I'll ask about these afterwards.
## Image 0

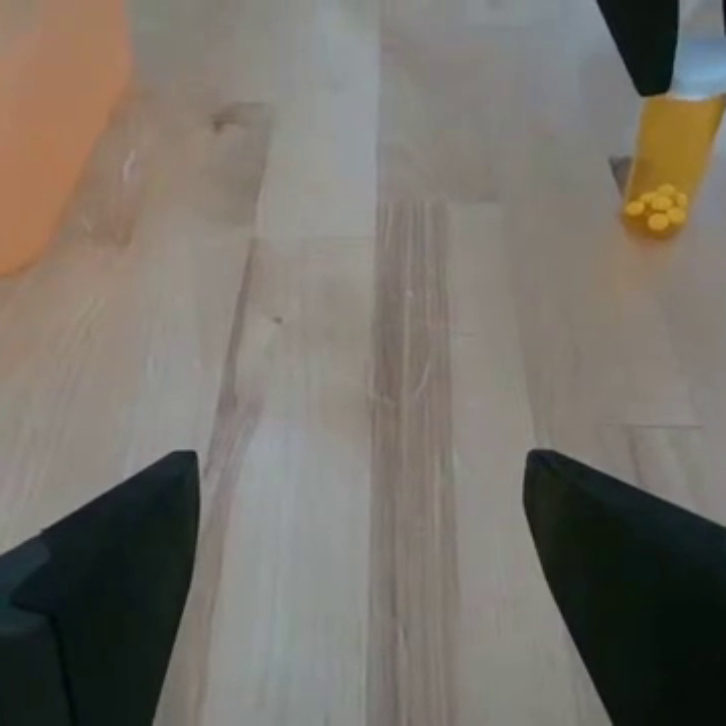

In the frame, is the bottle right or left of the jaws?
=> right
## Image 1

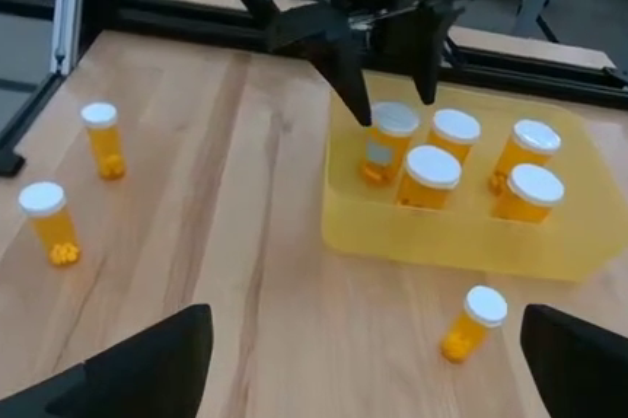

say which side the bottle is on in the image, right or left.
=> left
